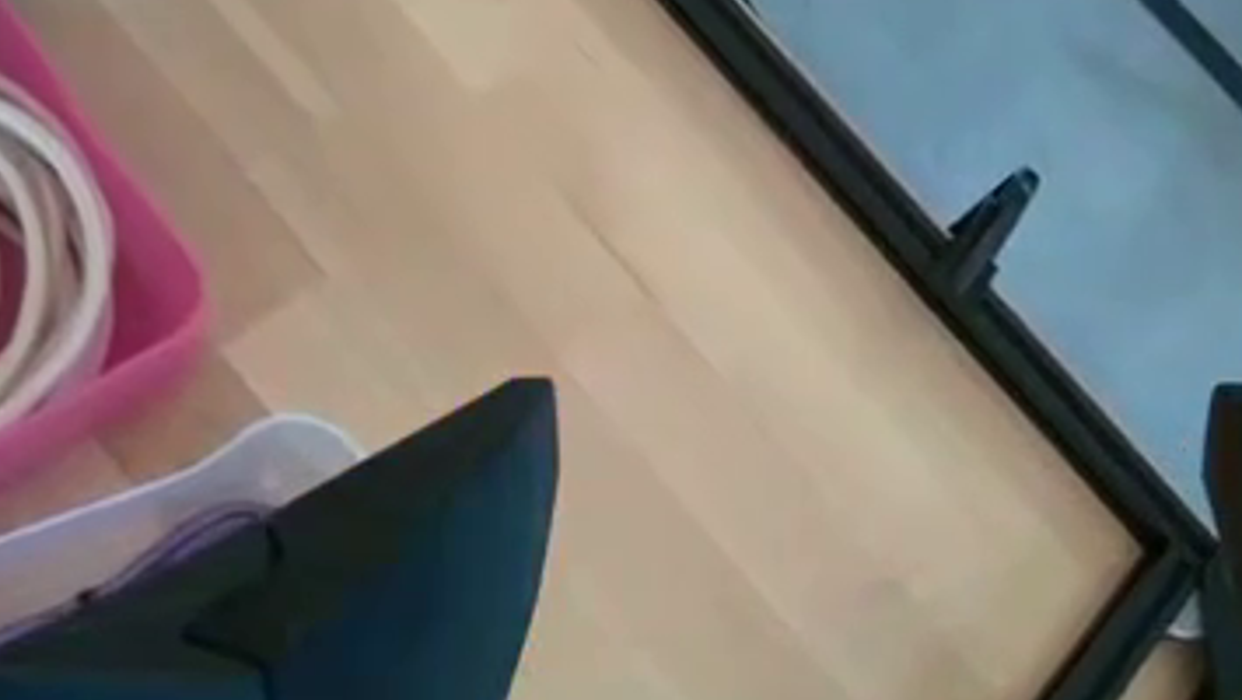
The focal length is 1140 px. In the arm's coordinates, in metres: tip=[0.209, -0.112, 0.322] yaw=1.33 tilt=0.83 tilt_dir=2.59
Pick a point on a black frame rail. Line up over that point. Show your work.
Black frame rail: at (942, 257)
Going straight down, the gripper lands at: (507, 650)
Offset right in the image ~ 0.170 m
Offset up in the image ~ 0.168 m
Image right, in the arm's axes = (cos(yaw), sin(yaw)) = (cos(1.33), sin(1.33)) = (0.238, 0.971)
Image up, in the arm's axes = (-sin(yaw), cos(yaw)) = (-0.971, 0.238)
Move = offset right * image right + offset up * image up = 0.170 * (0.238, 0.971) + 0.168 * (-0.971, 0.238) = (-0.123, 0.205) m
Target = tip + move = (0.209, -0.112) + (-0.123, 0.205) = (0.086, 0.093) m
Length of the move = sqrt((-0.123)**2 + 0.205**2) = 0.239 m
Lined up already (within 0.02 m)? 0.239 >= 0.02, so no
